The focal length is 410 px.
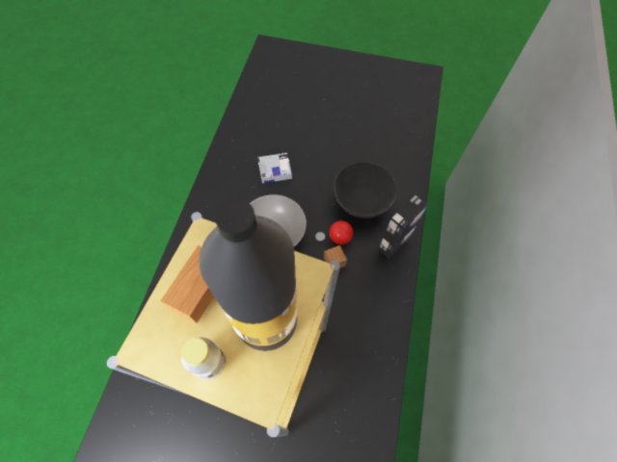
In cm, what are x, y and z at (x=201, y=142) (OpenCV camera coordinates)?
(-54.3, -44.9, 207.5)

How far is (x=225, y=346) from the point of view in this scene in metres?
0.566

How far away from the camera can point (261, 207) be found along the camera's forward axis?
3.667ft

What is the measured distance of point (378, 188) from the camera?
3.817ft

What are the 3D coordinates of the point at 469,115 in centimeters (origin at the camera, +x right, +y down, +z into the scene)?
(86.0, -61.7, 218.3)

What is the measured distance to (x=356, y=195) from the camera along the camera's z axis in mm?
1161

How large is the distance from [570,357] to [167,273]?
69.0 centimetres

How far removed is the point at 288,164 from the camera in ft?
3.867

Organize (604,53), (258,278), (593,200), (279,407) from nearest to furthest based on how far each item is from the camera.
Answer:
1. (258,278)
2. (279,407)
3. (593,200)
4. (604,53)

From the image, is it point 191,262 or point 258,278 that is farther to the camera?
point 191,262

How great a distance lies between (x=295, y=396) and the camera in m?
0.918

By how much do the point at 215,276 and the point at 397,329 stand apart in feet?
2.432

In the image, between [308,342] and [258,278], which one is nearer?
[258,278]

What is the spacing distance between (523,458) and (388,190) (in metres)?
0.684

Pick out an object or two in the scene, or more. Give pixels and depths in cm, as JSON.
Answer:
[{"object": "bottle", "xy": [202, 358], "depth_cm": 47.2}, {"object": "cube", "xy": [335, 255], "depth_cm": 103.5}, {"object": "block", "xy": [189, 291], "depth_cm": 55.7}, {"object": "box", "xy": [402, 226], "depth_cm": 91.9}]

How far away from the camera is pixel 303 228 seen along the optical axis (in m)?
1.073

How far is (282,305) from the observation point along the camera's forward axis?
0.411 metres

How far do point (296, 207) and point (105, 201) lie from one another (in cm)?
123.0
